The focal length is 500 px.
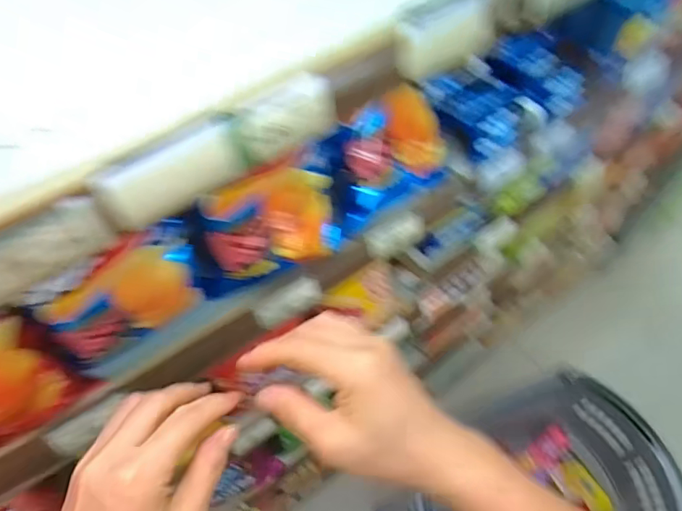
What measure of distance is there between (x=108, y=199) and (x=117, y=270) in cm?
10.1

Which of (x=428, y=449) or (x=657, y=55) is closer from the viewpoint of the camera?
(x=428, y=449)

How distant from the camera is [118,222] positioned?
0.275 m

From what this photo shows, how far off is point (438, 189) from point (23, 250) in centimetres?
37.9

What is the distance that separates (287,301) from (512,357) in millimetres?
1078

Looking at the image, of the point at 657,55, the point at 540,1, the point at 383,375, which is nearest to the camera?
the point at 383,375

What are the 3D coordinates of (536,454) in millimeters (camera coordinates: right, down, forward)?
(475, 486, 1215)

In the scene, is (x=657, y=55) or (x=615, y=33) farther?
(x=657, y=55)

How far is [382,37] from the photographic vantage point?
32.8cm

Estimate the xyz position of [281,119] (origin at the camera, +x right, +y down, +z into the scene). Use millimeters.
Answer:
(-36, -83, 302)

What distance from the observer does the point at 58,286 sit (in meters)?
0.321

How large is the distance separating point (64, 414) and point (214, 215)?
19.7cm

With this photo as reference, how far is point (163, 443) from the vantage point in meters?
0.259

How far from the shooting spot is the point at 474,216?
2.291 ft

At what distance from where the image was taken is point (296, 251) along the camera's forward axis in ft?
1.374

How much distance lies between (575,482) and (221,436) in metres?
1.136

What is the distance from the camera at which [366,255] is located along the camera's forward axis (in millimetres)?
495

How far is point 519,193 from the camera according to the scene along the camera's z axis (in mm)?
716

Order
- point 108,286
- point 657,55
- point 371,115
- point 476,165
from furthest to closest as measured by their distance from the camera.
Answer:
point 657,55
point 476,165
point 371,115
point 108,286

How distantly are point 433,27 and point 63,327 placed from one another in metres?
0.327

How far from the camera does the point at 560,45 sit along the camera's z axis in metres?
0.603

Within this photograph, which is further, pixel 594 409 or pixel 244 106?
pixel 594 409

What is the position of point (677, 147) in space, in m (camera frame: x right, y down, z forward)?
(0.721, -0.232, 1.079)
